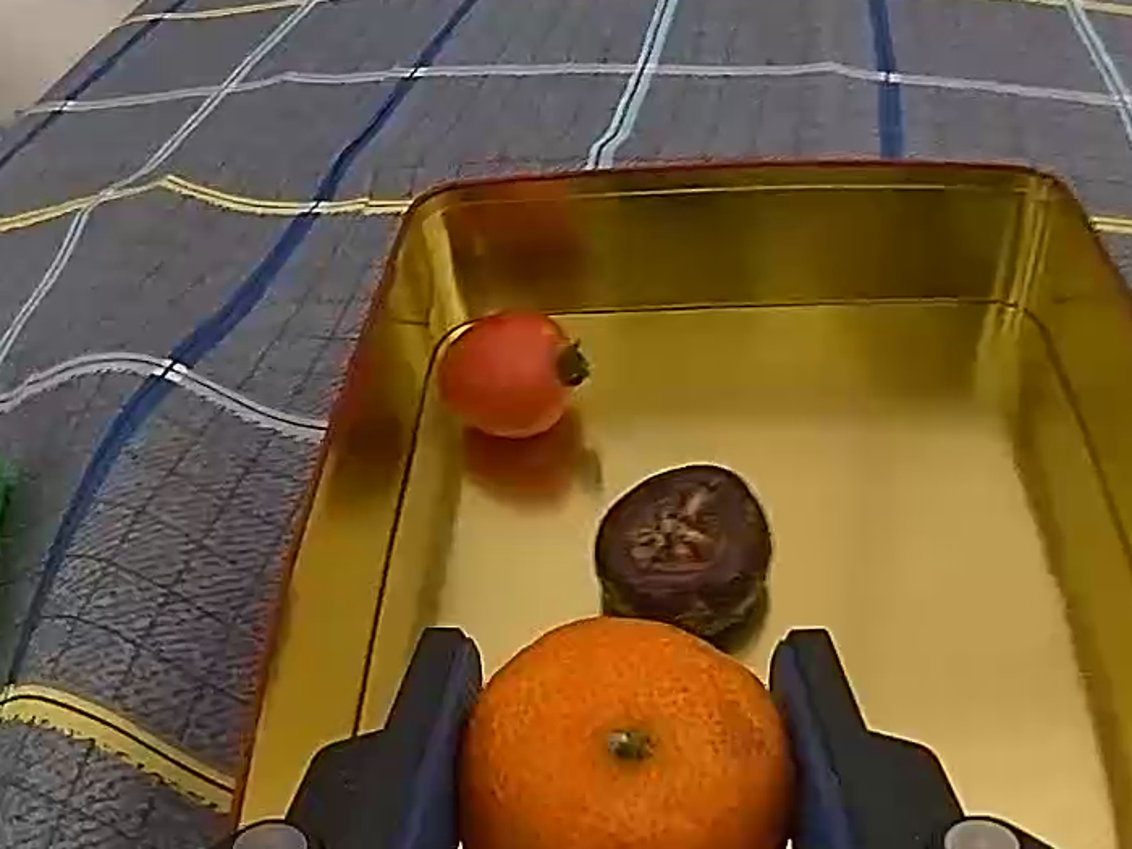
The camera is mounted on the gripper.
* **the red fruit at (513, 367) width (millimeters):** 32
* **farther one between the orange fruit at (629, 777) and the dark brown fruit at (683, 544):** dark brown fruit
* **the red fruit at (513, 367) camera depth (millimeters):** 240
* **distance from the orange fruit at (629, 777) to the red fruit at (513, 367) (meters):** 0.156
